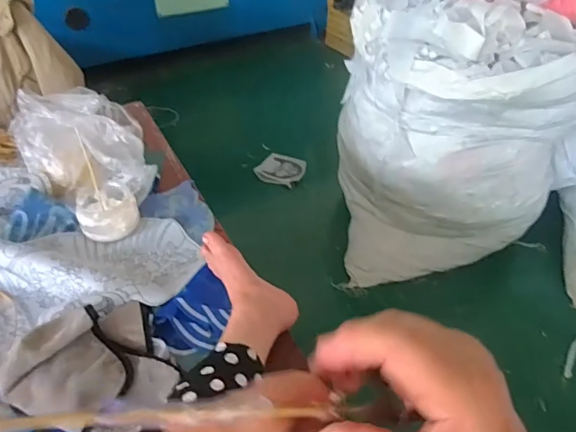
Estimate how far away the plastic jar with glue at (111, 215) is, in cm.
95.1
